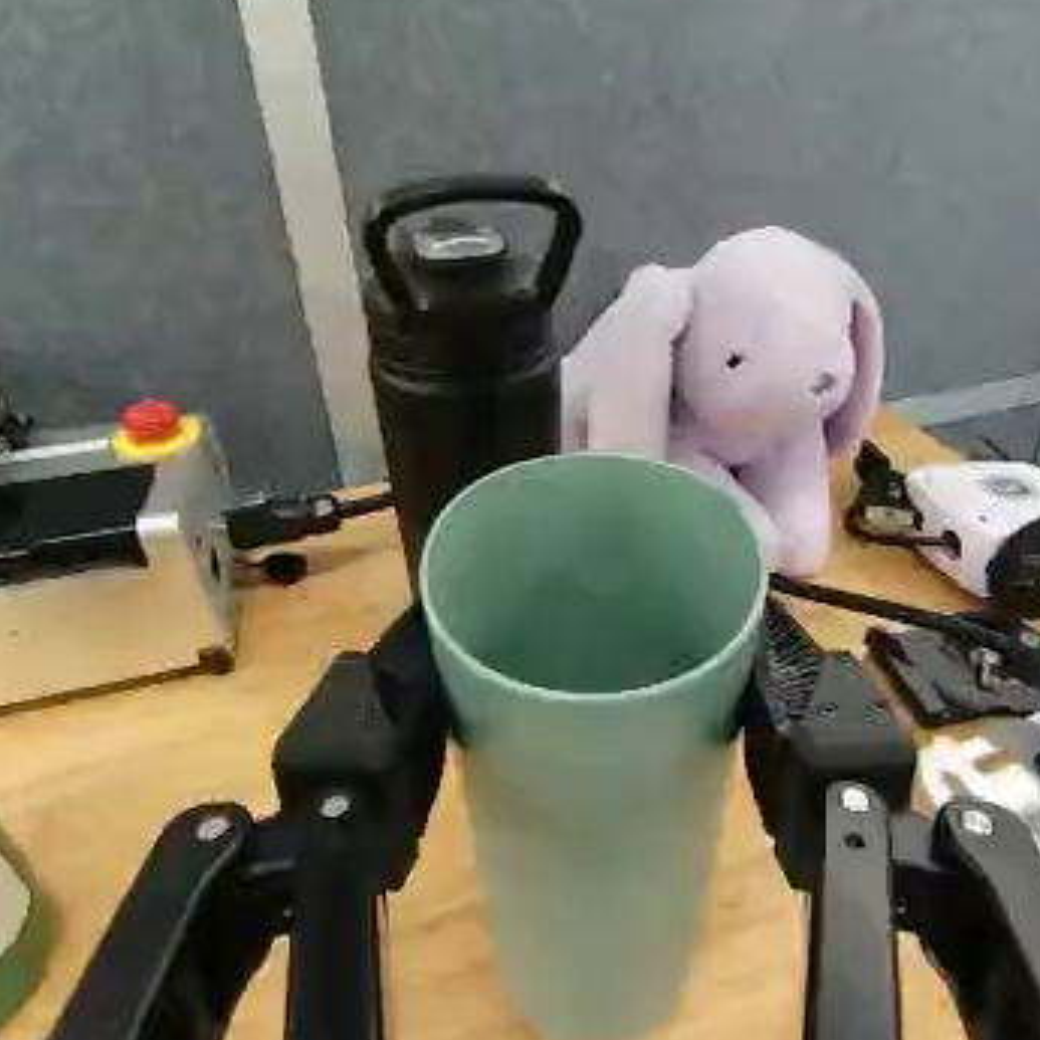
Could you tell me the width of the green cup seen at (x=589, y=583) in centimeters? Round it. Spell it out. Six centimetres
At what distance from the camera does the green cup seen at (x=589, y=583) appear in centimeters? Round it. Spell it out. Nineteen centimetres
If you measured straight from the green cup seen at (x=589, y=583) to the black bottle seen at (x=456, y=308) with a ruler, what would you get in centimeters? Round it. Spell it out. Ten centimetres
